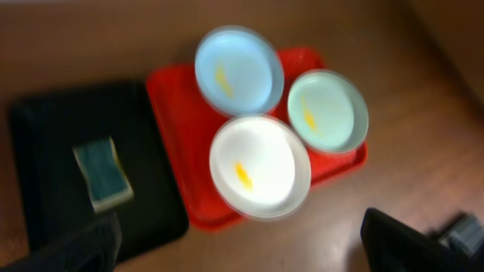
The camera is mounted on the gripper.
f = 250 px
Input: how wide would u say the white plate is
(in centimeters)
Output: 18.6 cm
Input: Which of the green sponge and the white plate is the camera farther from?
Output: It's the white plate.
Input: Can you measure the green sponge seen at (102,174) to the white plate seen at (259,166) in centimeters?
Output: About 25.4 cm apart.
